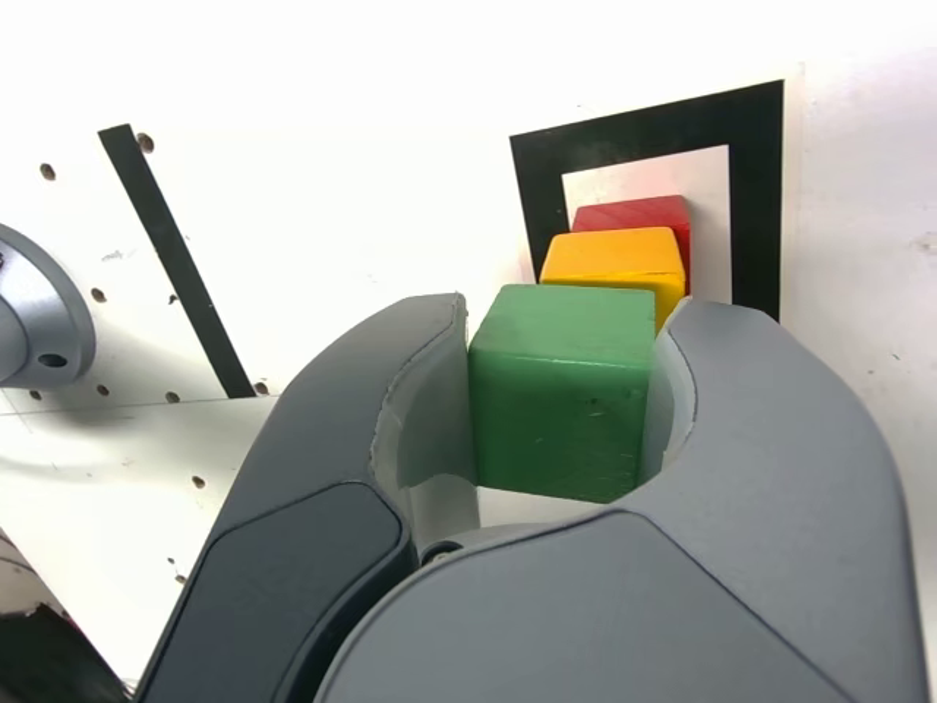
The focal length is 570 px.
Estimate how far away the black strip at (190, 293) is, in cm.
28.4
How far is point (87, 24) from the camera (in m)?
0.242
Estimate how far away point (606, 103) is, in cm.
21.2
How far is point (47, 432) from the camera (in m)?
0.387
